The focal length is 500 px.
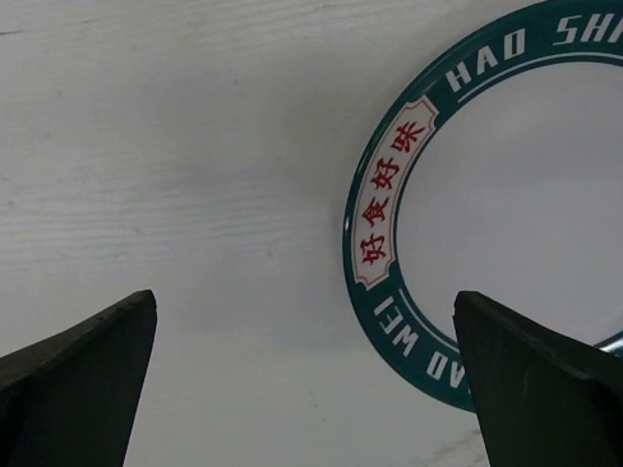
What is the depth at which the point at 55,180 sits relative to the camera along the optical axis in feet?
0.735

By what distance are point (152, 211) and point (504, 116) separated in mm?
162

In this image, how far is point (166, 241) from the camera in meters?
0.236

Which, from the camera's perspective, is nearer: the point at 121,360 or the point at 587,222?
the point at 121,360

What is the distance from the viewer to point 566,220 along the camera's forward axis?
23.3cm

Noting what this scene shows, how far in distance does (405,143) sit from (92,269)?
6.21 inches

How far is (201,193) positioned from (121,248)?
48 mm

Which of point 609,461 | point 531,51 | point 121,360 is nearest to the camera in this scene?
point 609,461

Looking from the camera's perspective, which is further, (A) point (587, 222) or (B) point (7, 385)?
(A) point (587, 222)

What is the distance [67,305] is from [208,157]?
105 mm

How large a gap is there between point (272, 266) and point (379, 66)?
10.3 cm

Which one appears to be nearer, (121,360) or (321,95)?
(121,360)

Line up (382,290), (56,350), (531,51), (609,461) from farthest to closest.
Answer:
1. (382,290)
2. (531,51)
3. (56,350)
4. (609,461)

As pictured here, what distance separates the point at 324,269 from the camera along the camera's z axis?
243mm

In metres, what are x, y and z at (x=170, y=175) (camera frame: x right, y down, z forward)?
(-0.063, -0.026, 0.225)

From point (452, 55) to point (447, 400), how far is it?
0.162 metres

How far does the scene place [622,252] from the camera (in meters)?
0.239

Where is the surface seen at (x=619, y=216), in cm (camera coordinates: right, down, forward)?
(14.4, -0.8, 23.3)

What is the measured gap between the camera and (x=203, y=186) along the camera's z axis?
227mm

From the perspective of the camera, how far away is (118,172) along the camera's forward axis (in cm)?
22.3

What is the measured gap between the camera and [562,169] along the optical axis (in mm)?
225

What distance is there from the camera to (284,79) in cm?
21.1

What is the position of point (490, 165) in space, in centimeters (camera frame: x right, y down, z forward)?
(8.0, -3.0, 22.3)
